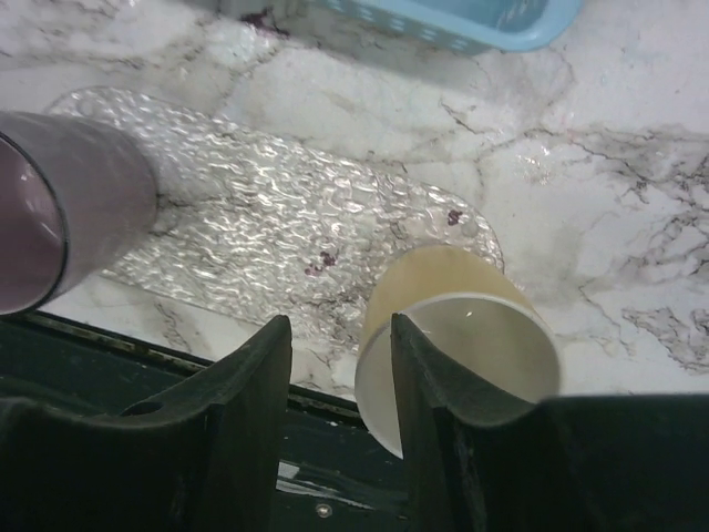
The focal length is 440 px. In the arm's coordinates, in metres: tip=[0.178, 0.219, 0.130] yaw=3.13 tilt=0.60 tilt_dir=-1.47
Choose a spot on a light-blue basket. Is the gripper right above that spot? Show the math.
Light-blue basket: pixel (456, 24)
Spot straight below the gripper: (363, 248)
Error right in the picture ≈ 0.039 m
Error up in the picture ≈ 0.099 m
Picture right, in the arm's axes = (cos(yaw), sin(yaw)) = (cos(3.13), sin(3.13)) = (-1.000, 0.012)
Picture up, in the arm's axes = (-sin(yaw), cos(yaw)) = (-0.012, -1.000)
Move = error right · picture right + error up · picture up = 0.039 · (-1.000, 0.012) + 0.099 · (-0.012, -1.000) = (-0.040, -0.099) m
New position = tip + move = (0.178, 0.219) + (-0.040, -0.099) = (0.138, 0.120) m
Distance to move = √((-0.040)² + (-0.099)²) = 0.107 m
Lined up (within 0.02 m)? 0.107 ≥ 0.02, so no
